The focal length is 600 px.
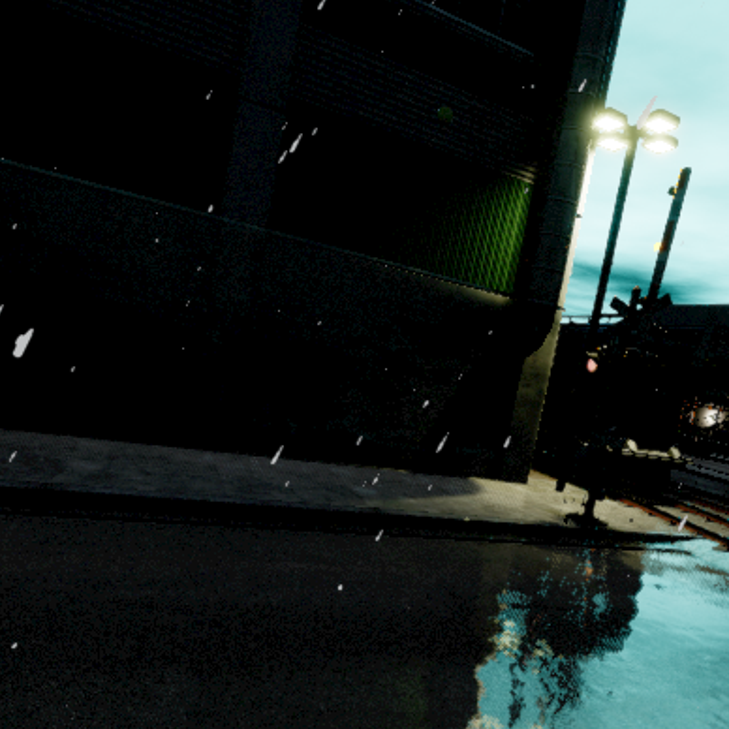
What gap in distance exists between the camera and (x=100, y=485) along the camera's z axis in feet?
31.4

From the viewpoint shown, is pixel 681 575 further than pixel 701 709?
Yes

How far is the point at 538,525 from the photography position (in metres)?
11.4

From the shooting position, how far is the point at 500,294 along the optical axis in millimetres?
15553

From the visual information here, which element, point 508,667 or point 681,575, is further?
point 681,575

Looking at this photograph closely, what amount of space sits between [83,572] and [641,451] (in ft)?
47.2

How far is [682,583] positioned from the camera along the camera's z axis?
985 cm

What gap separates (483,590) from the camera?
26.5ft

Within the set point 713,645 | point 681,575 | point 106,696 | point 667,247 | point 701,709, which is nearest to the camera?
point 106,696

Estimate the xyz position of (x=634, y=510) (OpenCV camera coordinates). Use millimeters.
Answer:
(7233, 3935, 14941)

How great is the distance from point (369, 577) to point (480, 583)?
169 centimetres

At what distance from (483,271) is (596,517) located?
22.3 feet

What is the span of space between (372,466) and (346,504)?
4.28 metres

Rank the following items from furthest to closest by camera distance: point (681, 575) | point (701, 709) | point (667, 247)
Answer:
point (667, 247) → point (681, 575) → point (701, 709)

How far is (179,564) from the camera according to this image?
754 centimetres

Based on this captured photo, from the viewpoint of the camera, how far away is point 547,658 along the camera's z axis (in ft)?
20.4

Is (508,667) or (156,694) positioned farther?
(508,667)

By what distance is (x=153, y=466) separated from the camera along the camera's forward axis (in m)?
11.3

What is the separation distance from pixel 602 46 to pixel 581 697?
1446 centimetres

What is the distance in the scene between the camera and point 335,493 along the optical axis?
11.5 m

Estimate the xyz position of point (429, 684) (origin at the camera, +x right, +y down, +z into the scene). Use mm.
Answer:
(631, 3066, 5380)

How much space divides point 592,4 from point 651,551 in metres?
12.6

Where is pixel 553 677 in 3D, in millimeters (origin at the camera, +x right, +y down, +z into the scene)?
(1998, 3312, 5811)
